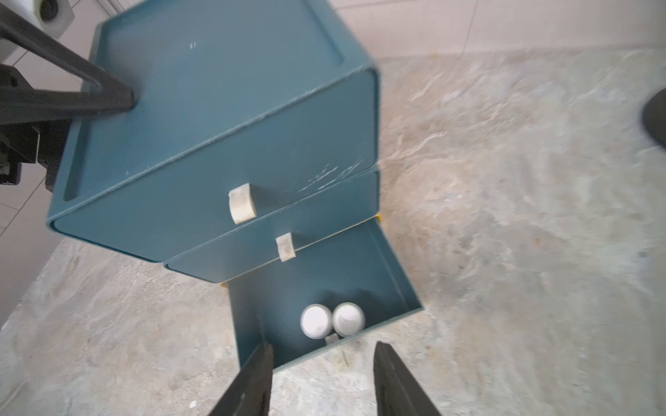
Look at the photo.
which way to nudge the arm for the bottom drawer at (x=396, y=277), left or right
Hmm, right.
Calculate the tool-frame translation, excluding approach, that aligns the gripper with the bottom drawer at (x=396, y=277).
You'd move 8.3 centimeters right and 9.7 centimeters down.
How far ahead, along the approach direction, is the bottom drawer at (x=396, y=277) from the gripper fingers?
The bottom drawer at (x=396, y=277) is 15.6 centimeters ahead.
